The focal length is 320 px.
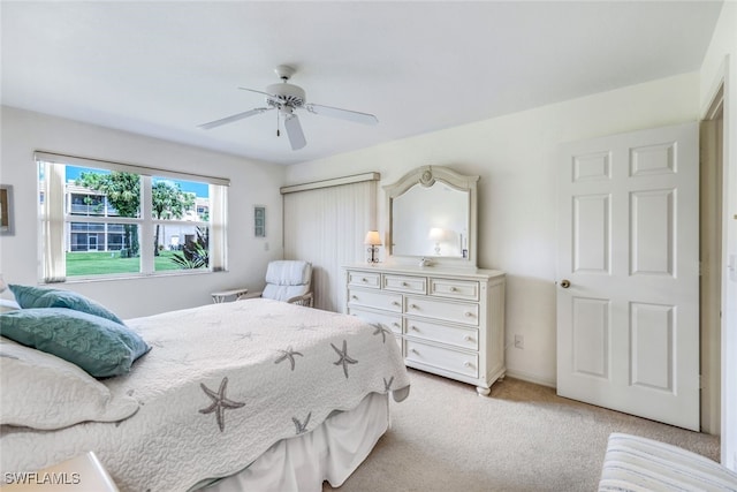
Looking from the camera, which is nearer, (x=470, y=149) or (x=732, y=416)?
(x=732, y=416)

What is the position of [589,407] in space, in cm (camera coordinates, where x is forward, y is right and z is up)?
(241, 166, -122)

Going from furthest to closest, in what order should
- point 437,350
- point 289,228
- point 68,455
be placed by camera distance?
point 289,228
point 437,350
point 68,455

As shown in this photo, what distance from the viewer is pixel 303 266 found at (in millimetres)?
4230

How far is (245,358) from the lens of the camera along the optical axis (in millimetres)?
1462

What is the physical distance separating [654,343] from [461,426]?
147cm

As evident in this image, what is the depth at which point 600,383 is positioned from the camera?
94.8 inches

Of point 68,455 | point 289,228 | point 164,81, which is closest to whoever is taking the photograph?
point 68,455

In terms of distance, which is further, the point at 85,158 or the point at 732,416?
the point at 85,158

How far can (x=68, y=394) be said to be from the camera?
946 millimetres

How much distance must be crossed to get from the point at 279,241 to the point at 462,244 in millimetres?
2903

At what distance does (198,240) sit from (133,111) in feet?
5.63

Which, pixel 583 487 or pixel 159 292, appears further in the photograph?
pixel 159 292

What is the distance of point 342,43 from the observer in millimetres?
1878

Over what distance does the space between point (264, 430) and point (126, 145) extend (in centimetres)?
352

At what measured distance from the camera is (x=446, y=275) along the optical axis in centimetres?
279

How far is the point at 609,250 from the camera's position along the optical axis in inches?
94.3

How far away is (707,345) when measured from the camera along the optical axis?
6.86ft

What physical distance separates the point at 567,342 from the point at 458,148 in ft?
6.63

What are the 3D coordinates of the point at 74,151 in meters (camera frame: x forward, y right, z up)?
(3.10, -2.85, 0.92)

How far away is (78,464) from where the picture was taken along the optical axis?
77 centimetres

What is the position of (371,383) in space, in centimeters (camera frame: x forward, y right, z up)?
(185, 2, -79)

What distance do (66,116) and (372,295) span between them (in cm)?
338
